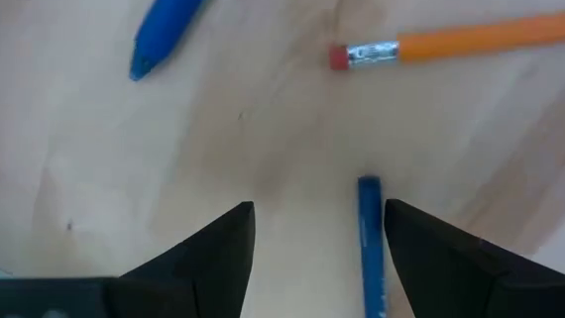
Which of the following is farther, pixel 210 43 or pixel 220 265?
pixel 210 43

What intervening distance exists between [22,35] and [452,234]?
0.142m

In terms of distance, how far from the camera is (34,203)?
126mm

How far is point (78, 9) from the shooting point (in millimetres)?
100

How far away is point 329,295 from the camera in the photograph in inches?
4.93

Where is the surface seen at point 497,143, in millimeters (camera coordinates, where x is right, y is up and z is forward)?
(68, 5, 99)

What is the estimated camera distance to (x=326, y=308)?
0.127 m

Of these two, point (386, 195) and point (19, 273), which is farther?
point (19, 273)

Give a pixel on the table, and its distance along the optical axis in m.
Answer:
(86,147), 0.116 m

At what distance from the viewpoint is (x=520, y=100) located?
0.310 feet

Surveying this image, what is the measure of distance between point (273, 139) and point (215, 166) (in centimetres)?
2.3

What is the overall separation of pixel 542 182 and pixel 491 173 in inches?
0.66

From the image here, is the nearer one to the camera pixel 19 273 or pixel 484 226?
pixel 484 226

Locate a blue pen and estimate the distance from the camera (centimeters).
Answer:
[369,245], 11.5 centimeters

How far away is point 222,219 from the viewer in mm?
90

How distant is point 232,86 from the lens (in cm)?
10.3

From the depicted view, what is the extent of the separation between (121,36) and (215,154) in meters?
0.047

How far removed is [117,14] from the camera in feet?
0.326

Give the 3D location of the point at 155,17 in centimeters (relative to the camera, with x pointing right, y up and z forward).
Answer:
(-3.7, 4.2, 9.4)
